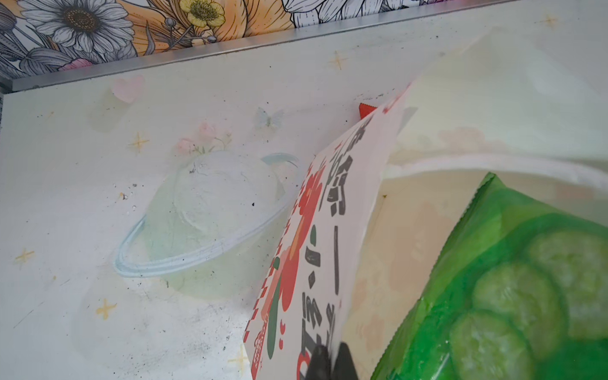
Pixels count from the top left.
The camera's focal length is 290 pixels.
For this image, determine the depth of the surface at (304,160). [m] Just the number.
0.426

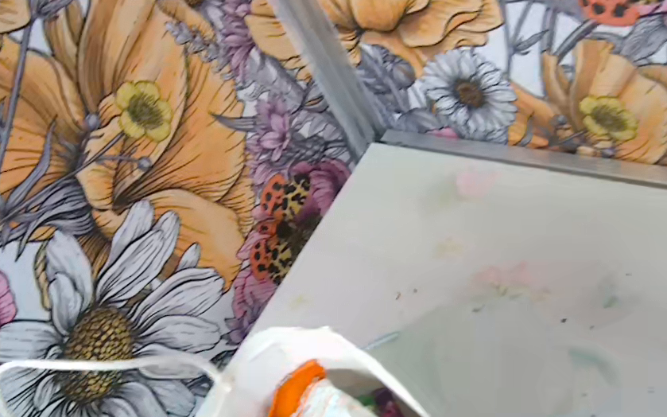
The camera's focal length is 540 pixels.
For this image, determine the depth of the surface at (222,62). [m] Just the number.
0.664

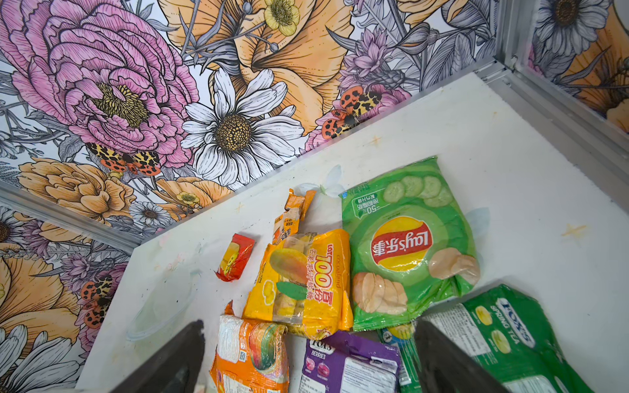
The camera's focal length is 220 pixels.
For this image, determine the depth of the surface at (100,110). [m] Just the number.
0.473

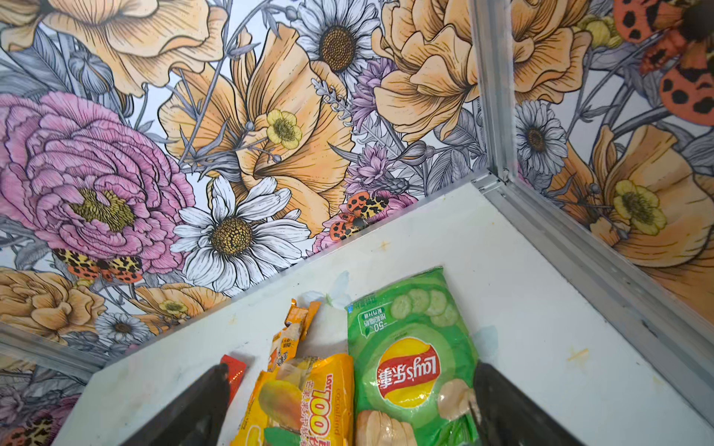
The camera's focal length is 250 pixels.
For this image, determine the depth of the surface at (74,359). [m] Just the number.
0.709

